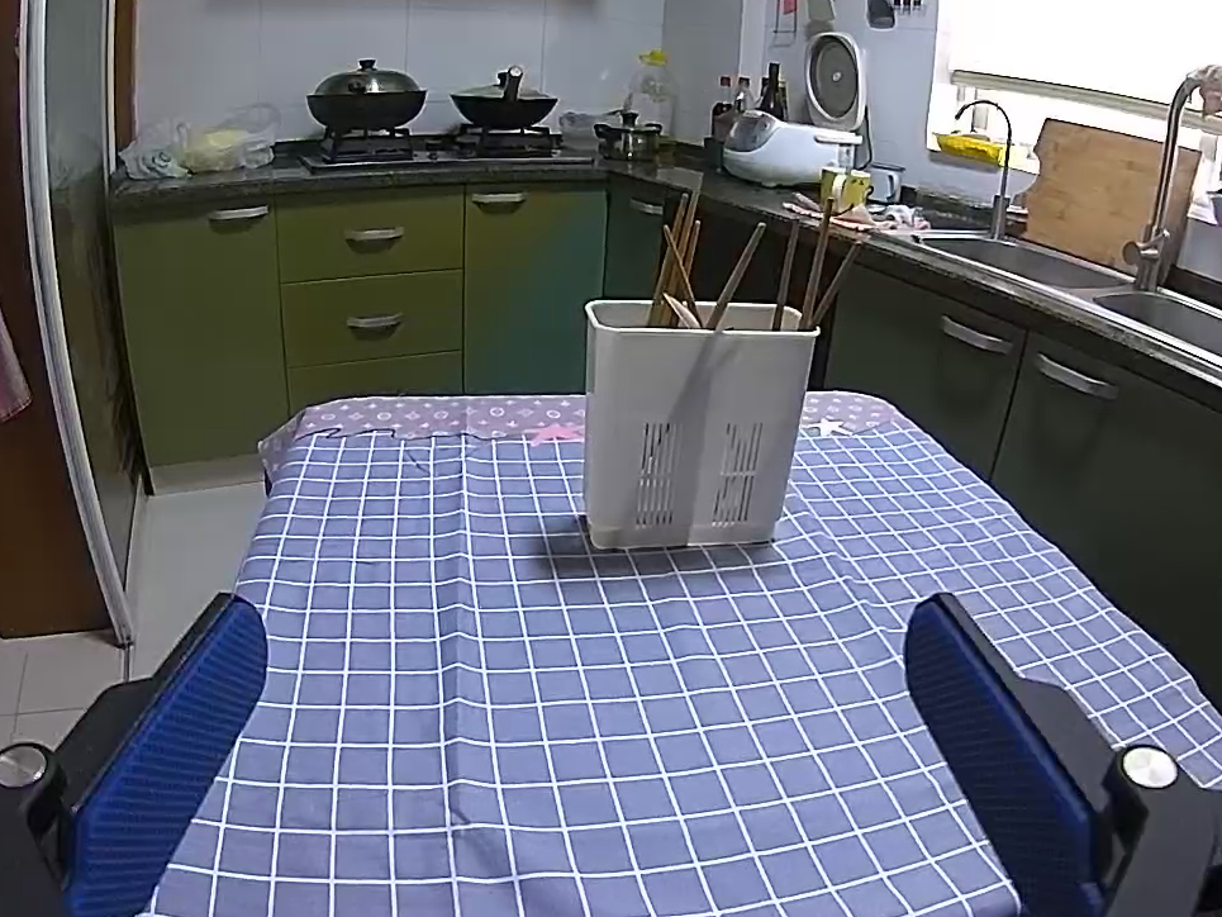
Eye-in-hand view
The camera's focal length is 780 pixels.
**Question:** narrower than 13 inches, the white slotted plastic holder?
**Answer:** yes

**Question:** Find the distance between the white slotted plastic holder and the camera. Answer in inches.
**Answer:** 19.2 inches

